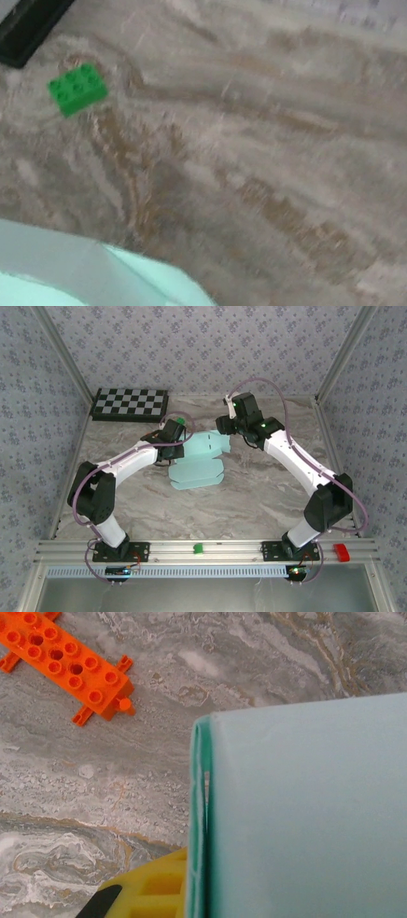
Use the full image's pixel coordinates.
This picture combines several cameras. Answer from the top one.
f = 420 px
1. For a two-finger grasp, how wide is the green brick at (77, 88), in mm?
50 mm
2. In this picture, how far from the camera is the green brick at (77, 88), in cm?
39.2 cm
